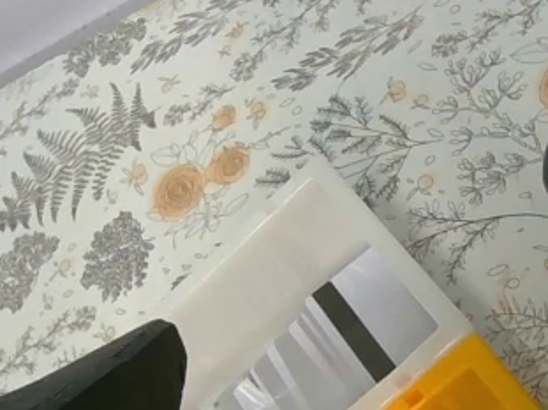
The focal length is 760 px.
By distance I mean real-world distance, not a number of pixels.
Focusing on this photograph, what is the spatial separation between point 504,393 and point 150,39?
422 mm

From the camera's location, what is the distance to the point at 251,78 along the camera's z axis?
1.734ft

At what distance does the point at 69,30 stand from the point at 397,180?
1.183 ft

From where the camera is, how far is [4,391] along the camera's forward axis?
0.529m

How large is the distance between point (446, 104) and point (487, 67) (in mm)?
32

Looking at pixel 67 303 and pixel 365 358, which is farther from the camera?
pixel 67 303

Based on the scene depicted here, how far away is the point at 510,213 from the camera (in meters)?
0.385

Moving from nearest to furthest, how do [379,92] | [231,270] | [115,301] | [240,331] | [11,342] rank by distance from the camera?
1. [231,270]
2. [240,331]
3. [379,92]
4. [115,301]
5. [11,342]

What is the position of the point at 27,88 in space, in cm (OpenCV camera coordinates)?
(-19.4, -9.2, 65.8)

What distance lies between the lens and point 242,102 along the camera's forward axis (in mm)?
523

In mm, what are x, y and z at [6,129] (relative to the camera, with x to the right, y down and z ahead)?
(-208, -59, 652)

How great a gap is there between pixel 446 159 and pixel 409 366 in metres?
0.157

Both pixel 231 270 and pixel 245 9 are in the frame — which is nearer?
pixel 231 270

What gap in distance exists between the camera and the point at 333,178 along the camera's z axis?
14.01 inches

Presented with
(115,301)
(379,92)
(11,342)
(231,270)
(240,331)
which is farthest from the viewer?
(11,342)

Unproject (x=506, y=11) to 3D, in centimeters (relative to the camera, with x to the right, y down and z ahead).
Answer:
(13.7, -11.5, 43.9)

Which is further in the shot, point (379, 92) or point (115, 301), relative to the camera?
point (115, 301)

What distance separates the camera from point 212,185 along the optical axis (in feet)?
1.662

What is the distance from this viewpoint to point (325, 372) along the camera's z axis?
15.48 inches

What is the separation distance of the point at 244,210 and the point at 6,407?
1.249ft

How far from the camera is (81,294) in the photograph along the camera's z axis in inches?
20.80

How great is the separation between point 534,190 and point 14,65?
47.6cm

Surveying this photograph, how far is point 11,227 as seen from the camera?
0.596m
